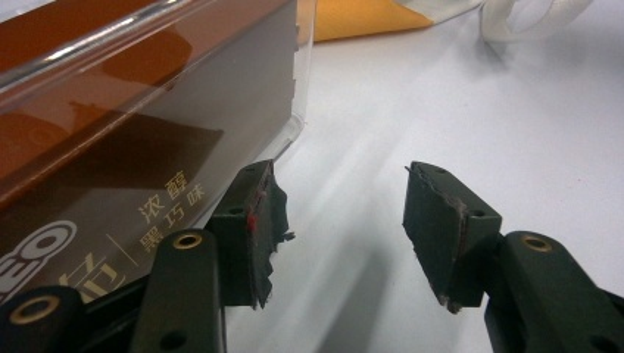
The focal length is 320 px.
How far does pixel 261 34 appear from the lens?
0.305 feet

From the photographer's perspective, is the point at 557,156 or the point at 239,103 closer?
the point at 239,103

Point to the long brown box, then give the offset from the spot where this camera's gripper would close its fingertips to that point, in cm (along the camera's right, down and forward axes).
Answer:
(111, 147), offset (-4.9, -1.3, -5.1)

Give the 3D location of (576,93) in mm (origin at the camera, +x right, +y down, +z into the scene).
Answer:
(154, -49, 185)

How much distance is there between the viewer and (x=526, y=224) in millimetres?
131

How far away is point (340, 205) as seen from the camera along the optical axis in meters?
0.128

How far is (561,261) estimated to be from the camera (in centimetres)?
6.0

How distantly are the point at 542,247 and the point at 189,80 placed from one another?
85 mm

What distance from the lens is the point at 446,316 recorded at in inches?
4.21

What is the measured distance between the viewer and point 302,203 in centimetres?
12.8

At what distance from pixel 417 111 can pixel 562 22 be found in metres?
0.077

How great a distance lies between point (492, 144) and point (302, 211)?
0.330 feet

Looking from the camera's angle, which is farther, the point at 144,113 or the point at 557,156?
the point at 557,156

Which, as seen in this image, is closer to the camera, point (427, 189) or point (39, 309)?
point (39, 309)

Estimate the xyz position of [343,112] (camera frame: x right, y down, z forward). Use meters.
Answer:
(0.016, -0.032, 0.159)

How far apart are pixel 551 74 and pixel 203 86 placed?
211 millimetres

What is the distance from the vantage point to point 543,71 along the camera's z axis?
19.5 centimetres

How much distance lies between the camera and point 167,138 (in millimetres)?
76
